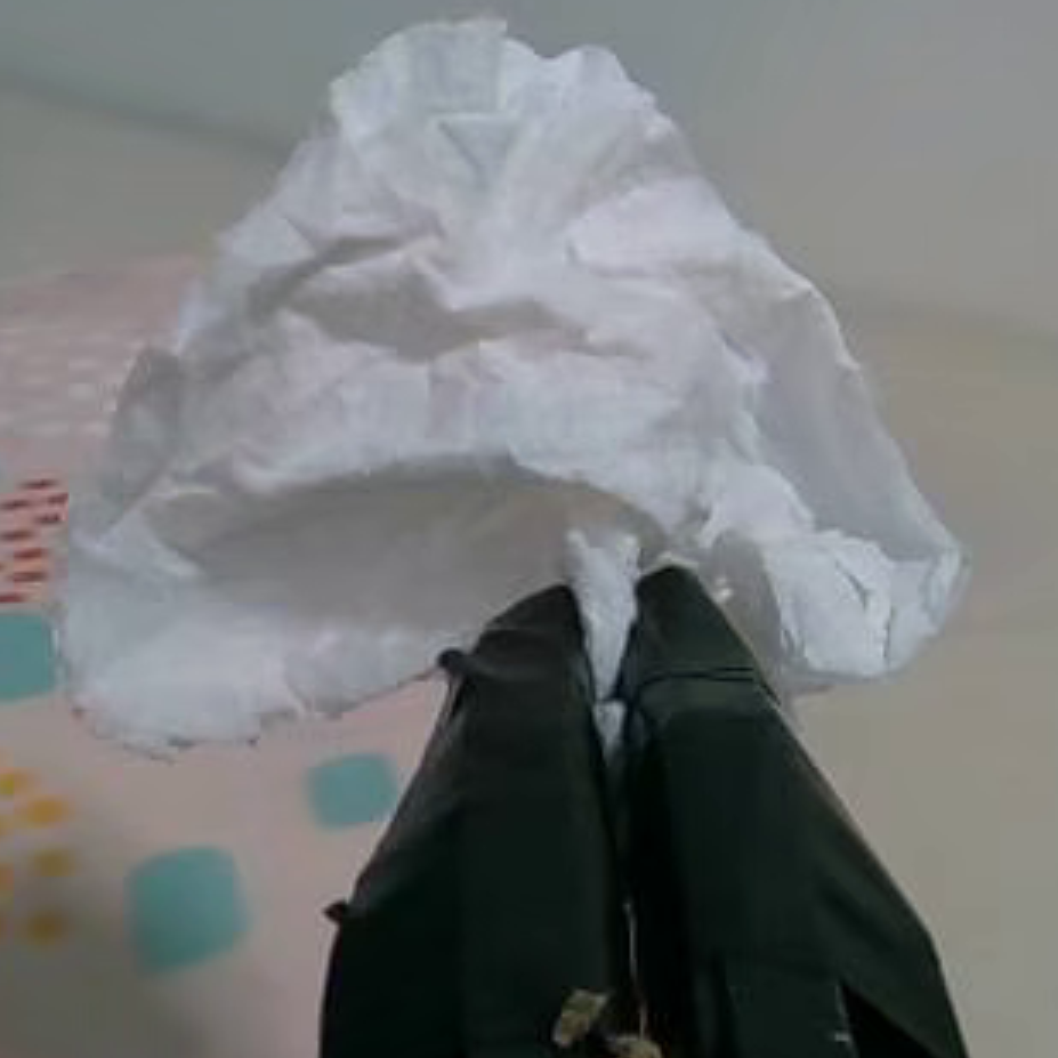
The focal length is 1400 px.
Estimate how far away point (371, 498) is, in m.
0.119
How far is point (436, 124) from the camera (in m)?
0.130
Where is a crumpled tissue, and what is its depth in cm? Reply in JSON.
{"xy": [508, 409], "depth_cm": 11.5}
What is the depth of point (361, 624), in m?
0.124
